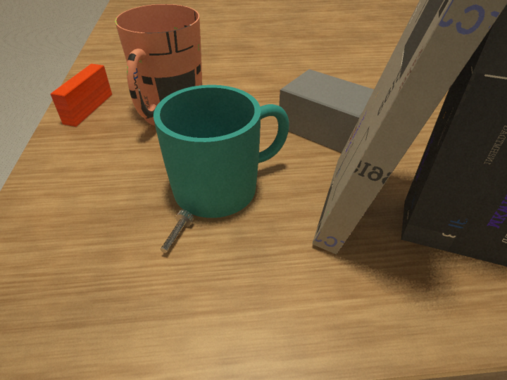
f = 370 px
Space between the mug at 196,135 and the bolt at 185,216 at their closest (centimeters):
0.8
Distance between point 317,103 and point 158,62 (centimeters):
16.0
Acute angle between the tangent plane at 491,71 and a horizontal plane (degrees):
90
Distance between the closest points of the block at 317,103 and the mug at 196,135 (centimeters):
5.0
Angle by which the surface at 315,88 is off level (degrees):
0
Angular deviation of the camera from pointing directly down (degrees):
47
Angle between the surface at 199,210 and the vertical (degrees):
5
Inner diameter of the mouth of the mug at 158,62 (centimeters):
8.0
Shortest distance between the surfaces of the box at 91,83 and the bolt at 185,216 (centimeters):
19.4
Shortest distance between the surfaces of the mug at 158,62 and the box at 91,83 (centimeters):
5.2
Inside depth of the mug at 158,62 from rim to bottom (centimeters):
10.4
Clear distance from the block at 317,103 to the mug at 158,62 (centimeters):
8.9
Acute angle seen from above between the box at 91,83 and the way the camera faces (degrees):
16
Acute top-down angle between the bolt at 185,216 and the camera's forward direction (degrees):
19
